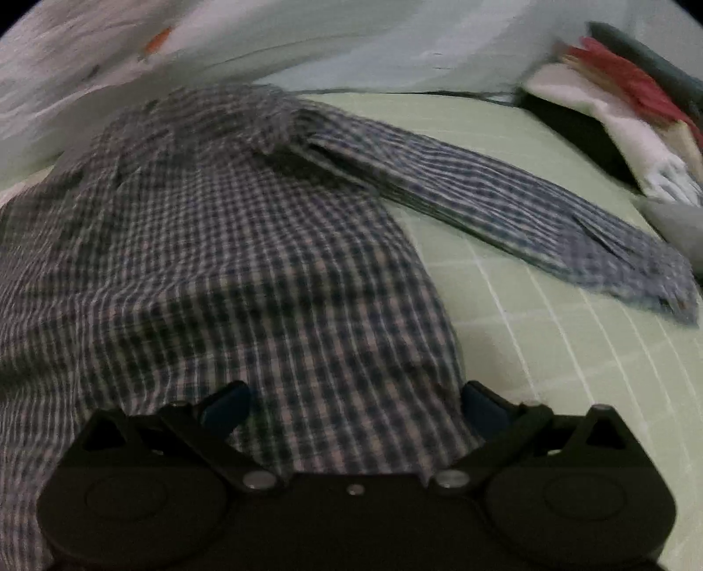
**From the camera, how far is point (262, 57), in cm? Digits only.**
37.0

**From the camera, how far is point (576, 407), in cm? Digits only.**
14.5

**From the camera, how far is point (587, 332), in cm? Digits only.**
17.6

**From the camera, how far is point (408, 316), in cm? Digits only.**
16.6

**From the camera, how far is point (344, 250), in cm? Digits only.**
17.9

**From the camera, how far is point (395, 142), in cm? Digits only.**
29.6

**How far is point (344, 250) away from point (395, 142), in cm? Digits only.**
18.1

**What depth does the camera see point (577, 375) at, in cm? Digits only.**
15.8

